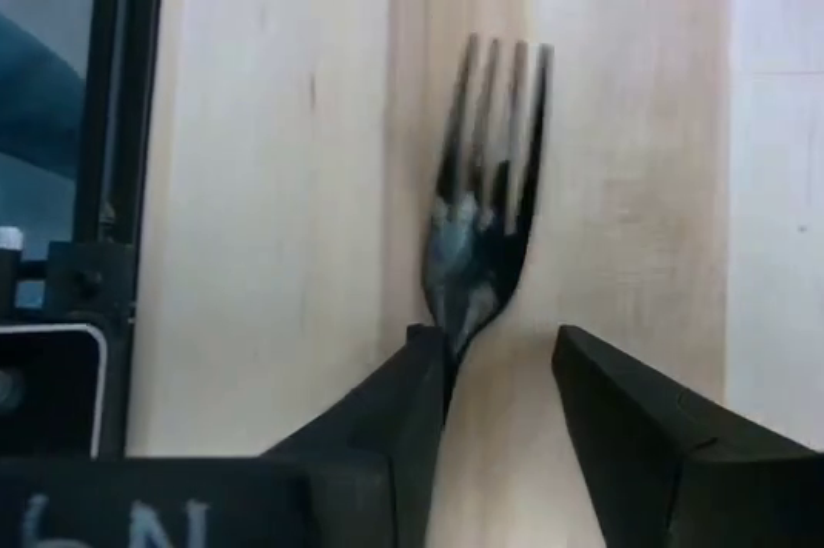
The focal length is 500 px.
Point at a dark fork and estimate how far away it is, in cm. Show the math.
Pixel: (476, 248)
Edges: (434, 199), (533, 216)
Size in the image = √((533 − 434)² + (216 − 199)²) = 100 px
Real size ≈ 1.9 cm
Distance = focal length × real size / size in the image = 500 × 1.9 / 100 = 9.5 cm
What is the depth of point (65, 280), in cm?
10.2
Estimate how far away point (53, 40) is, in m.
0.11
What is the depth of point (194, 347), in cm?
10.4
